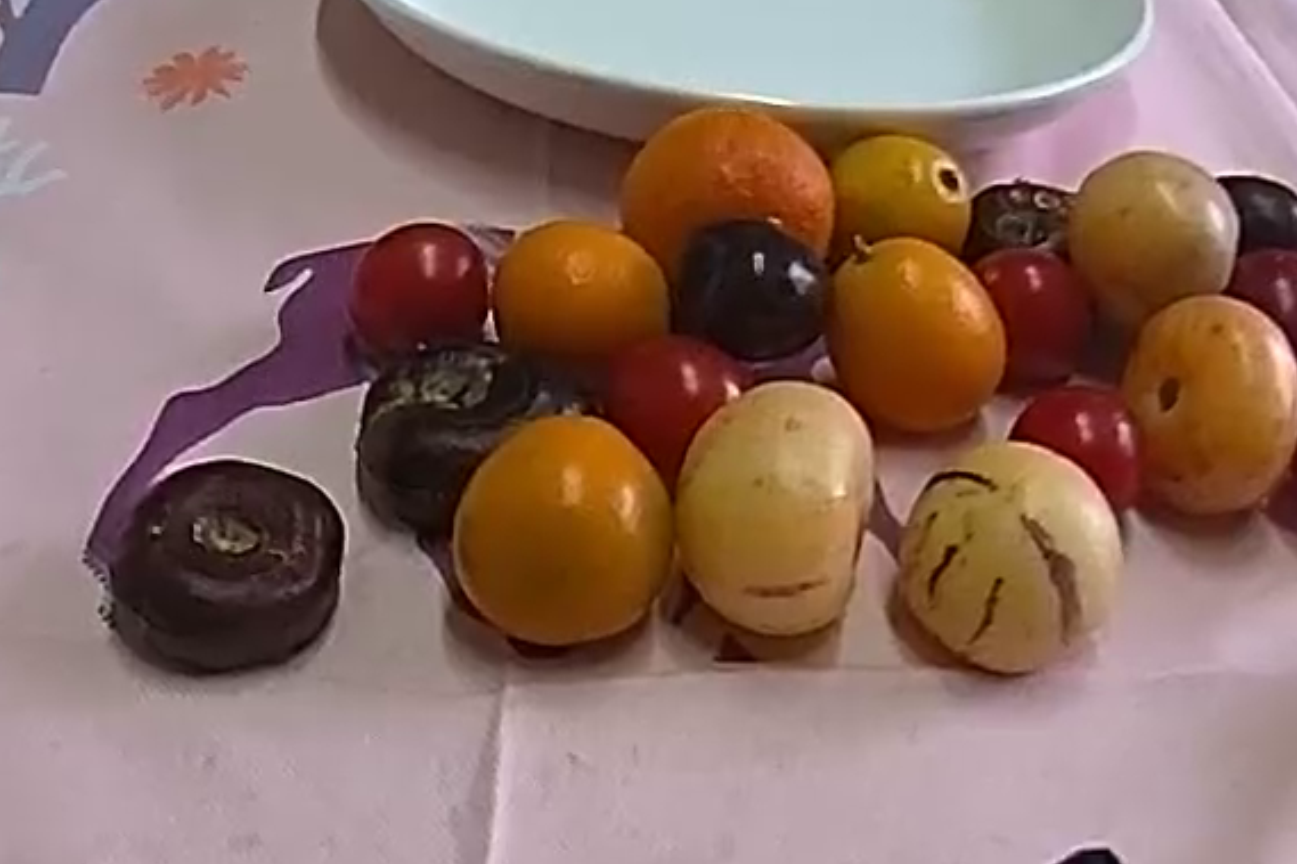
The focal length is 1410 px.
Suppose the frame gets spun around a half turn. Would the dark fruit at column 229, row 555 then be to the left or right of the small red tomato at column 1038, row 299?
right

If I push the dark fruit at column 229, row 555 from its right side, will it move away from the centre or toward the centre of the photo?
away from the centre

